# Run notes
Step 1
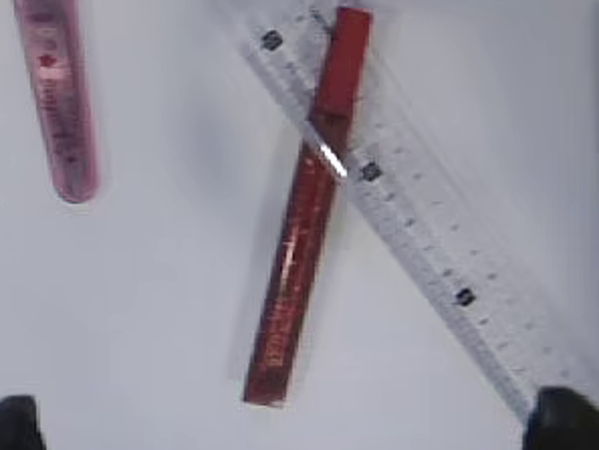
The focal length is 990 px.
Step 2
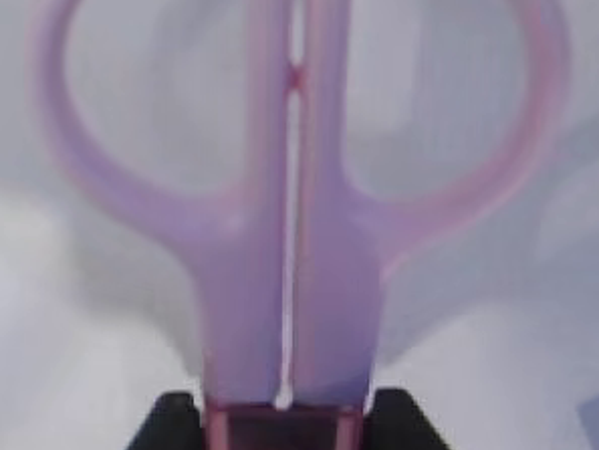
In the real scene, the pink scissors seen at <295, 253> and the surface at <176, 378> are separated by 3.0 cm, point to point.
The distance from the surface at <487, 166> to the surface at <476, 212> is 0.7 cm.
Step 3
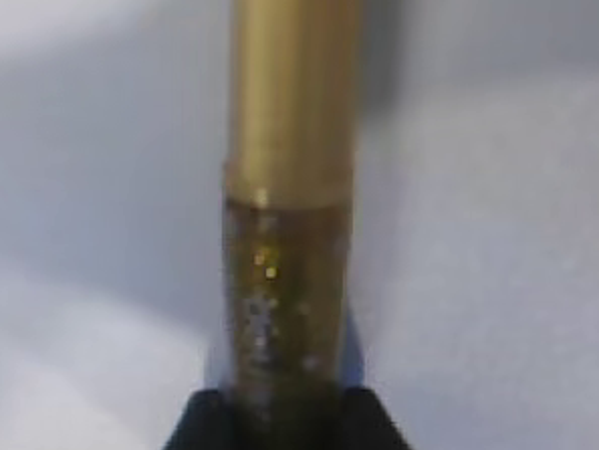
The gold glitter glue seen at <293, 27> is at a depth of 9.4 cm.
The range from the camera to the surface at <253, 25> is 9.5 cm.
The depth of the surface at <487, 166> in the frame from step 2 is 13.2 cm.
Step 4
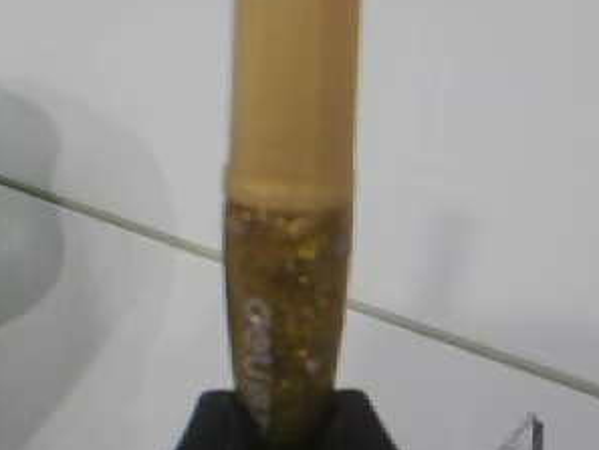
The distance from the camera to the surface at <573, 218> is 35.8 cm.
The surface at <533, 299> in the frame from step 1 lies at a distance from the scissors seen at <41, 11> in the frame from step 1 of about 18.1 cm.
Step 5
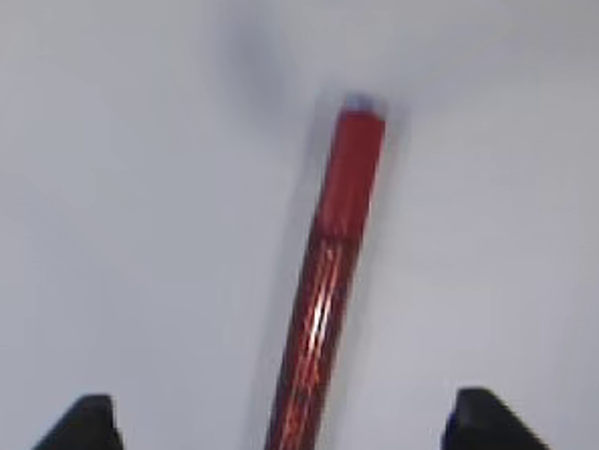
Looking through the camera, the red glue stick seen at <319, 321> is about 26.1 cm away.
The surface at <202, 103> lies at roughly 26.4 cm from the camera.
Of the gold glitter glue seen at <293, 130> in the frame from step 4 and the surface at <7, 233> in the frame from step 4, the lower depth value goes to the gold glitter glue seen at <293, 130> in the frame from step 4.
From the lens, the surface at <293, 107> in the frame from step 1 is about 30.9 cm away.
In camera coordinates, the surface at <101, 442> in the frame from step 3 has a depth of 12.6 cm.
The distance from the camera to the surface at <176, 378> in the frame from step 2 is 14.3 cm.
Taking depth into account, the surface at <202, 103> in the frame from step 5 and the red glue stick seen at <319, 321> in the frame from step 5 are 6.6 cm apart.
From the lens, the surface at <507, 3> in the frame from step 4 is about 44.0 cm away.
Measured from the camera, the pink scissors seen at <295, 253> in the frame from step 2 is 12.7 cm away.
